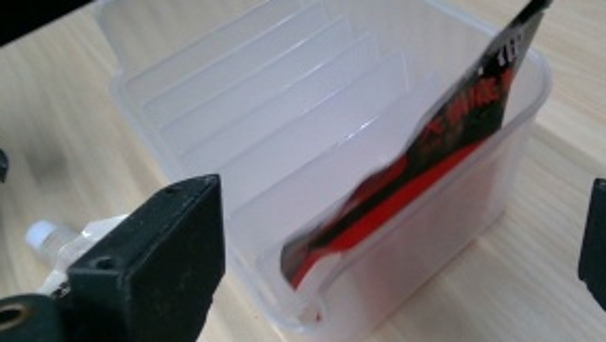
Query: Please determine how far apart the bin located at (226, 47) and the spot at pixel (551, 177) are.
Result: 20.6cm
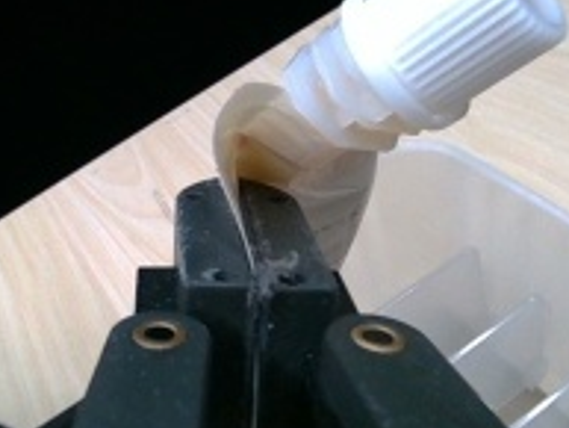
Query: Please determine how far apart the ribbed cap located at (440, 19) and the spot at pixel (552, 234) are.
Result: 15.4cm
